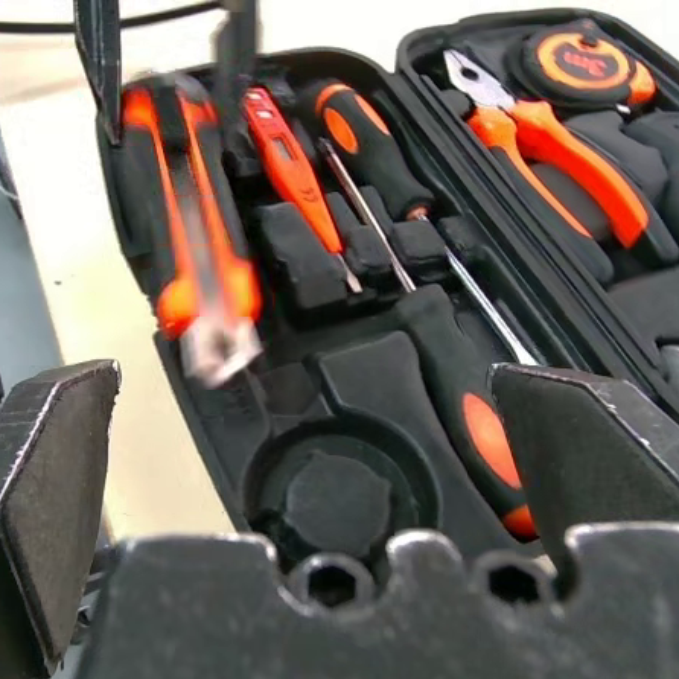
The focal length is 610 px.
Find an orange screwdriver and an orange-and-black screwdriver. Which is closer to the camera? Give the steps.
Orange screwdriver: pixel (291, 174), depth ≈ 25.2 cm
Orange-and-black screwdriver: pixel (183, 213), depth ≈ 20.8 cm
Comparison: 20.8 < 25.2
Closer to the camera: orange-and-black screwdriver
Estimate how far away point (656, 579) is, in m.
0.05
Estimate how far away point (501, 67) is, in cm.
30.2
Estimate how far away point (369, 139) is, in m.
0.26
